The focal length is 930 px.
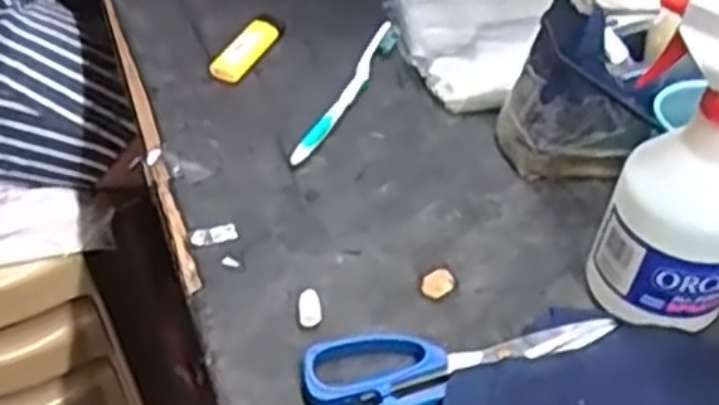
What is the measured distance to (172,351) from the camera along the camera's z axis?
3.571 ft

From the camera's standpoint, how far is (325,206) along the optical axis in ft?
1.934

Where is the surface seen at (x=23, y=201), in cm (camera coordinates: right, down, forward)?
(-29.8, -0.1, 81.3)

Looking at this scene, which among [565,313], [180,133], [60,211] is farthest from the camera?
[60,211]

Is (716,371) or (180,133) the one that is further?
(180,133)

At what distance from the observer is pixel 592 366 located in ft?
1.634

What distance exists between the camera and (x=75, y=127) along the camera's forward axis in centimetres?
80.1

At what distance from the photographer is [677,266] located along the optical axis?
0.497 m

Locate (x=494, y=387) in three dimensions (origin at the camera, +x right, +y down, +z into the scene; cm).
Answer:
(7.0, 9.7, 48.4)

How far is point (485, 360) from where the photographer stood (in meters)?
0.499

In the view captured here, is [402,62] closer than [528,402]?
No

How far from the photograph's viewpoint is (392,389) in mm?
480

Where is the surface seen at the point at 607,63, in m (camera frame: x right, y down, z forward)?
(0.155, -0.087, 0.583)

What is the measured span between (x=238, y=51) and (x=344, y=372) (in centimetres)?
28.7

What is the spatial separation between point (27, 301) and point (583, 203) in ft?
1.622

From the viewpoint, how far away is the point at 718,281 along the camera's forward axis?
49.9 centimetres

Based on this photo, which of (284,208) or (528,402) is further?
(284,208)

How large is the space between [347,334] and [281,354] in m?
0.039

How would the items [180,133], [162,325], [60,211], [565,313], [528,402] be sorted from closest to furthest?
[528,402]
[565,313]
[180,133]
[60,211]
[162,325]

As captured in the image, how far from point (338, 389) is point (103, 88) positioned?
1.404 ft

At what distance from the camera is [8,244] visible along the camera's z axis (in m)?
0.794

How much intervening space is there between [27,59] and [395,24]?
31.5cm

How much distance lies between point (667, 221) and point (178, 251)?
276mm
